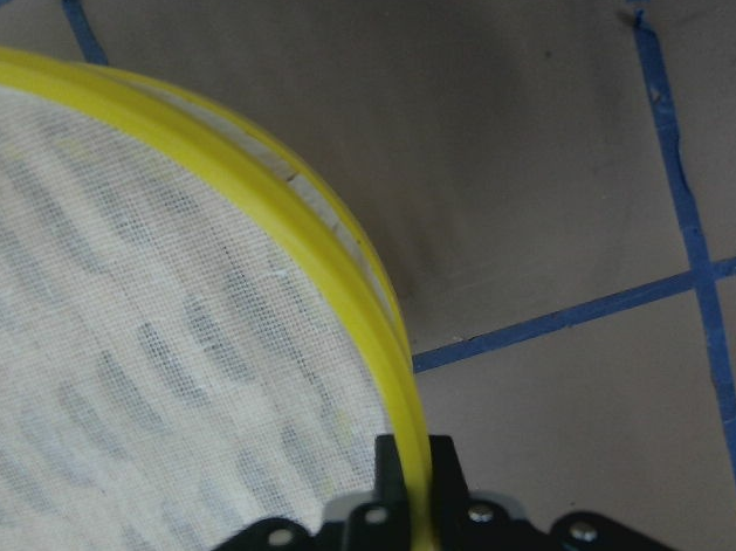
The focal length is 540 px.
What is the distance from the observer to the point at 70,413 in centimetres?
16.9

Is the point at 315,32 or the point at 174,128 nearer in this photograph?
the point at 174,128

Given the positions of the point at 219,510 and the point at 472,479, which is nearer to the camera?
the point at 219,510

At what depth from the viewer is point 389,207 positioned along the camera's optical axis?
0.886 feet

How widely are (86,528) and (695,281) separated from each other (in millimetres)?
285

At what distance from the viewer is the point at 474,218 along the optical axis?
0.269 m

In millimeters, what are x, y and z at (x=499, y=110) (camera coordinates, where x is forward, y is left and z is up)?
(256, -62, 78)

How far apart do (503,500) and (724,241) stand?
0.216 m

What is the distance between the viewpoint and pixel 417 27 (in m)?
0.248

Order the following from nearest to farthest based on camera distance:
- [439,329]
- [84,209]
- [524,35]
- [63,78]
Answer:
[63,78], [84,209], [524,35], [439,329]

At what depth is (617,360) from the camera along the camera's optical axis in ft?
0.935

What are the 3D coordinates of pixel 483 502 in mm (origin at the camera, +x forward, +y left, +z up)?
(117, -25, -49)

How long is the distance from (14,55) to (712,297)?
11.82 inches

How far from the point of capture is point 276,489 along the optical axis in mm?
170

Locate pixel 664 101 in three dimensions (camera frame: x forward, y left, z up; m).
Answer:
(0.250, -0.137, 0.081)

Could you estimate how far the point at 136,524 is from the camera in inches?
7.03

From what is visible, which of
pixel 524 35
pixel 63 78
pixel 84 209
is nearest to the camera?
pixel 63 78

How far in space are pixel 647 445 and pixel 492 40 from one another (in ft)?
0.748

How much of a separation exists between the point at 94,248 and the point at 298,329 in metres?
0.061

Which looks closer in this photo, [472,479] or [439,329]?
[439,329]

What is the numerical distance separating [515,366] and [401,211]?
0.103 m

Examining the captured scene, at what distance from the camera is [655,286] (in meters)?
0.273

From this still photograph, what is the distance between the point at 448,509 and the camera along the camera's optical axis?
0.393 ft
